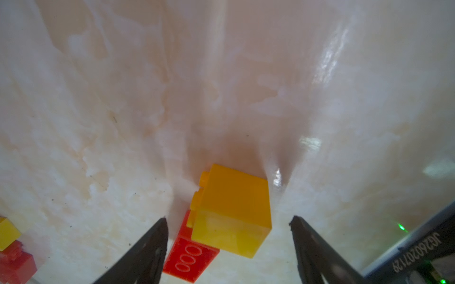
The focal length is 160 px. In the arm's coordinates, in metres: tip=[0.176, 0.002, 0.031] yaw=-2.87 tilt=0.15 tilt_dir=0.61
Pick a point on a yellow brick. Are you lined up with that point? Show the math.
Yellow brick: pixel (234, 209)
Spot straight below the gripper: (228, 229)
Gap right in the image ≈ 0.002 m
Gap up in the image ≈ 0.020 m
Image right, in the arm's axes = (cos(yaw), sin(yaw)) = (cos(-2.87), sin(-2.87)) = (-0.963, -0.268)
Image up, in the arm's axes = (-sin(yaw), cos(yaw)) = (0.268, -0.963)
Move = gap right * image right + gap up * image up = 0.002 * (-0.963, -0.268) + 0.020 * (0.268, -0.963) = (0.003, -0.020) m
Goal = tip + move = (0.176, 0.002) + (0.003, -0.020) = (0.179, -0.018) m
Distance to move = sqrt(0.003^2 + (-0.020)^2) = 0.02022 m
Lined up (within 0.02 m)? 0.02022 >= 0.02, so no
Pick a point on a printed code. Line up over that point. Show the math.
Printed code: pixel (416, 256)
Spot straight below the gripper: (228, 229)
Gap right in the image ≈ 0.129 m
Gap up in the image ≈ -0.031 m
Image right, in the arm's axes = (cos(yaw), sin(yaw)) = (cos(-2.87), sin(-2.87)) = (-0.963, -0.268)
Image up, in the arm's axes = (-sin(yaw), cos(yaw)) = (0.268, -0.963)
Move = gap right * image right + gap up * image up = 0.129 * (-0.963, -0.268) + (-0.031) * (0.268, -0.963) = (-0.133, -0.005) m
Goal = tip + move = (0.176, 0.002) + (-0.133, -0.005) = (0.043, -0.003) m
Distance to move = sqrt((-0.133)^2 + (-0.005)^2) = 0.133 m
Already lined up (within 0.02 m)? 0.133 >= 0.02, so no
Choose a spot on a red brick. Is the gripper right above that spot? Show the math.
Red brick: pixel (189, 256)
Spot straight below the gripper: (228, 229)
Gap right in the image ≈ -0.031 m
Gap up in the image ≈ -0.044 m
Image right, in the arm's axes = (cos(yaw), sin(yaw)) = (cos(-2.87), sin(-2.87)) = (-0.963, -0.268)
Image up, in the arm's axes = (-sin(yaw), cos(yaw)) = (0.268, -0.963)
Move = gap right * image right + gap up * image up = -0.031 * (-0.963, -0.268) + (-0.044) * (0.268, -0.963) = (0.018, 0.051) m
Goal = tip + move = (0.176, 0.002) + (0.018, 0.051) = (0.194, 0.053) m
Distance to move = sqrt(0.018^2 + 0.051^2) = 0.054 m
Lined up (within 0.02 m)? 0.054 >= 0.02, so no
